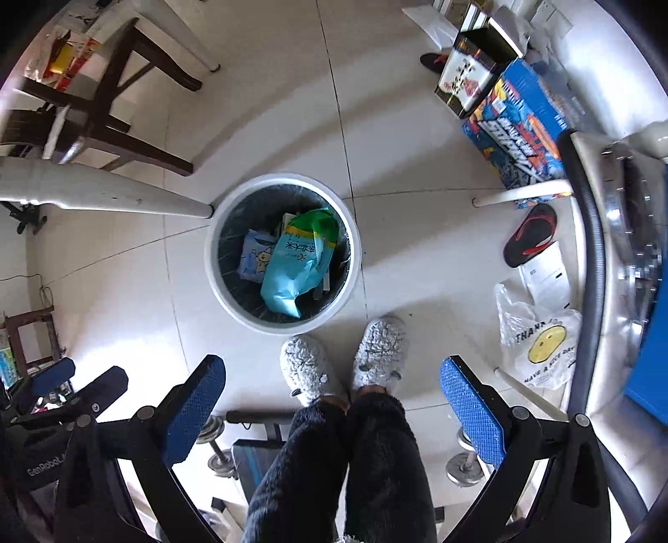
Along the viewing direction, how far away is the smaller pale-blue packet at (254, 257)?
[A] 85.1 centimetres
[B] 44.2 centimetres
[B]
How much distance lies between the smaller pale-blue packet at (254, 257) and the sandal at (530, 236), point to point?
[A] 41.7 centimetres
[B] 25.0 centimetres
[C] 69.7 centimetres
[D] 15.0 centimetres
[C]
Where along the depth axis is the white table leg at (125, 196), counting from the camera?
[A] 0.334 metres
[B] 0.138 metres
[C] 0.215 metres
[A]
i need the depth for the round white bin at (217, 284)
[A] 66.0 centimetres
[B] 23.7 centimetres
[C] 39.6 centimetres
[C]
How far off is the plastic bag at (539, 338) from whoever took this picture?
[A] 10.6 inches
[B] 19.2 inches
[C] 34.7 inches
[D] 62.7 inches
[B]
